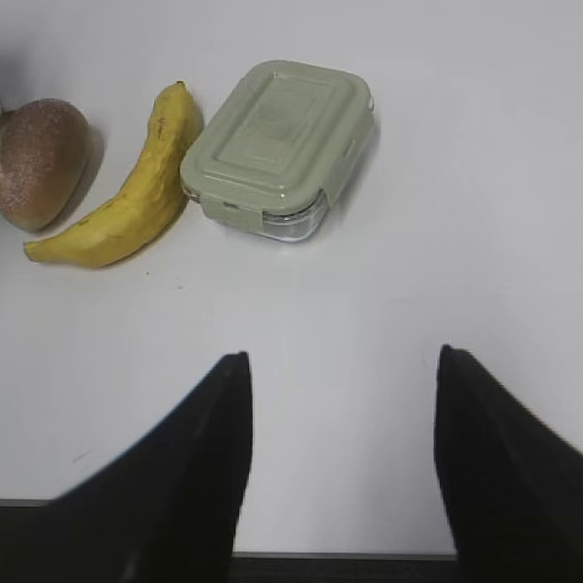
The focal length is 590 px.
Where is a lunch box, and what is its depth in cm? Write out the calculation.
Position in the image: (282, 147)
Opposite edges: (223, 105), (344, 188)
Size in pixels = √((344 - 223)² + (188 - 105)²) = 147 px
Physical size ≈ 10.8 cm
Distance = focal length × physical size / size in pixels = 590 × 10.8 / 147 = 43.3 cm
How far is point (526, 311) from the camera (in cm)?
38.9
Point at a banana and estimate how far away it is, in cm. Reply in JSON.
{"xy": [134, 182], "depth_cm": 42.3}
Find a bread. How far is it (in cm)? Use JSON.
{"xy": [37, 159], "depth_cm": 42.2}
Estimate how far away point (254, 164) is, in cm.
39.8
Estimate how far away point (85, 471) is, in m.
0.348
